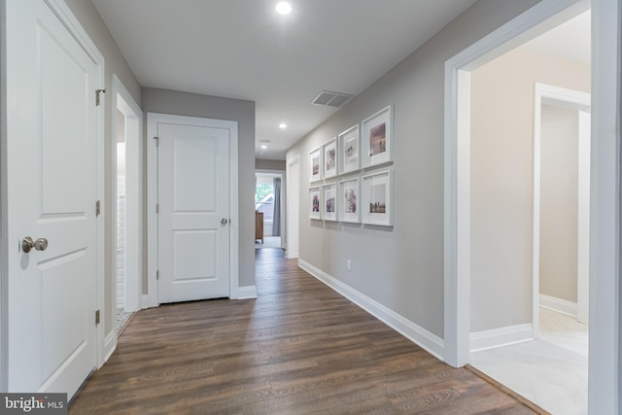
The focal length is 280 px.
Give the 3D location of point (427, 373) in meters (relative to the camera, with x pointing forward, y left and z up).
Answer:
(1.81, -0.76, -1.08)

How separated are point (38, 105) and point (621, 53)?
95.5 inches

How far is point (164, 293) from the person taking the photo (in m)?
3.08

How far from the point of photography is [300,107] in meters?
3.61

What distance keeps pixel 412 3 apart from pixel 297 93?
5.33 feet

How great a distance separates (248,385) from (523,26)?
8.34 feet

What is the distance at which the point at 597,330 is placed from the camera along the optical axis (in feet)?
3.79

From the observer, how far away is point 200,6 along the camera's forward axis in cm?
178

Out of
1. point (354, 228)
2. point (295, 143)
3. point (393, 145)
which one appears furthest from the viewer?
point (295, 143)

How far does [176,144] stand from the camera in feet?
10.2

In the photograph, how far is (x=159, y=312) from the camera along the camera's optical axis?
9.42 feet

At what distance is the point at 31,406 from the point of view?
1.17 metres

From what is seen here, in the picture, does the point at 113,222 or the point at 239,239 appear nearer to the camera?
the point at 113,222

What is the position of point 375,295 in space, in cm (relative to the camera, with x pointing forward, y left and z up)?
(284, -66, -90)

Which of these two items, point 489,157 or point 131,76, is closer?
point 489,157

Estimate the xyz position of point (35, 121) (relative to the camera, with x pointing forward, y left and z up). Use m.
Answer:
(1.20, 1.19, 0.37)

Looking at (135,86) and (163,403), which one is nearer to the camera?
(163,403)

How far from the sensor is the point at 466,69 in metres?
1.89

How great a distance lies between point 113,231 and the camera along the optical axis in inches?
82.4

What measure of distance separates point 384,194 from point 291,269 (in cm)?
280

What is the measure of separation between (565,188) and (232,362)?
3.58 meters

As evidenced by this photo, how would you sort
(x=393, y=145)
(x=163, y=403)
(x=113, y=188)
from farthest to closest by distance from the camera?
(x=393, y=145), (x=113, y=188), (x=163, y=403)

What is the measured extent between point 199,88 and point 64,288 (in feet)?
7.76
